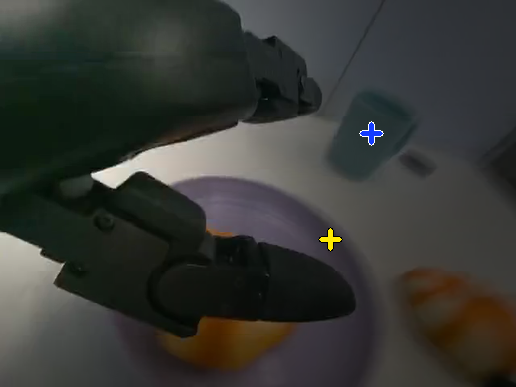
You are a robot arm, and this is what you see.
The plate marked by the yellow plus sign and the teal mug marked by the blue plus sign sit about 14.8 cm from each other.
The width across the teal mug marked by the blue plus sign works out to 10.6 cm.
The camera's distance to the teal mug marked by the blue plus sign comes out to 35.9 cm.
